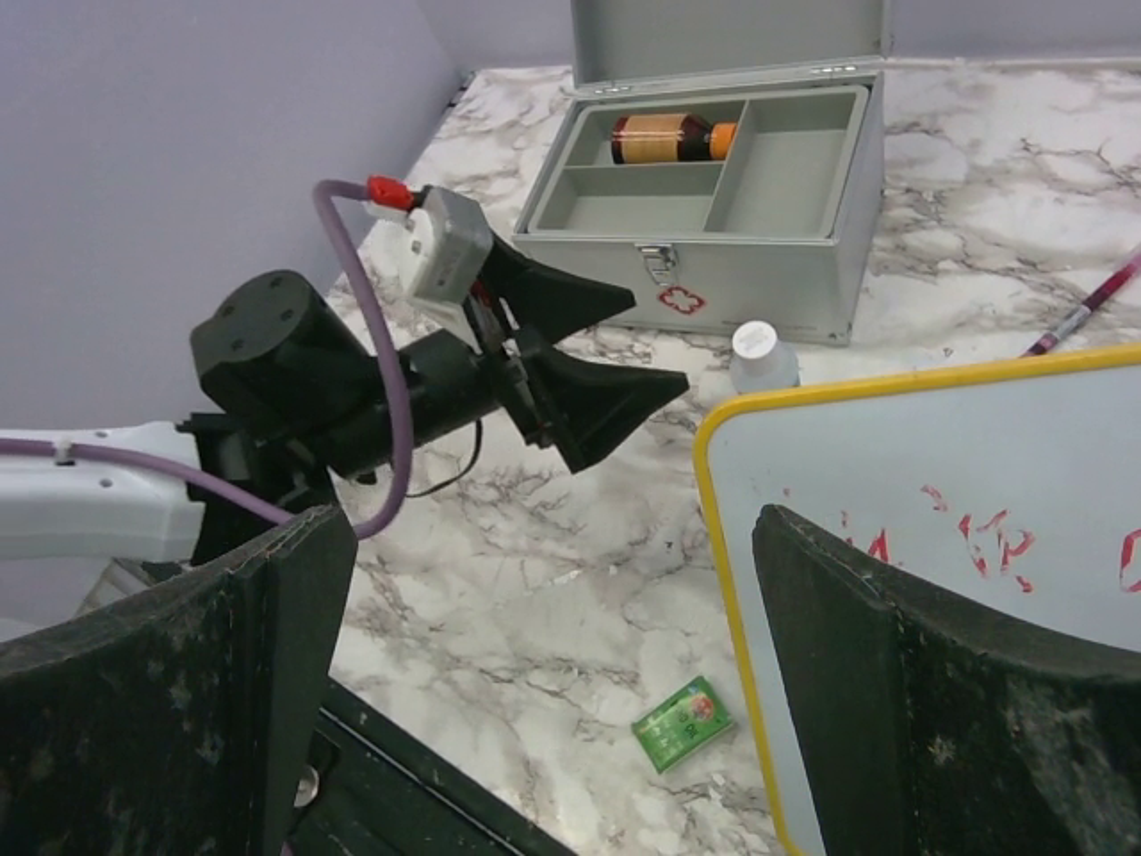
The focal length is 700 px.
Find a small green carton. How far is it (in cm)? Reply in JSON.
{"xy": [690, 717], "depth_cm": 43.8}
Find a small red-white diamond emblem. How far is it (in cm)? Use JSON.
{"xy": [680, 298], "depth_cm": 55.2}
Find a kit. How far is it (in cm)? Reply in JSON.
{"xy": [778, 63], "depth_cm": 54.8}
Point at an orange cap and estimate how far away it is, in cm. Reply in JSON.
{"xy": [722, 132], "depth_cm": 52.3}
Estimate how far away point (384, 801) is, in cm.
51.2
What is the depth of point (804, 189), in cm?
51.5
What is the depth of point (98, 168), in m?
0.639
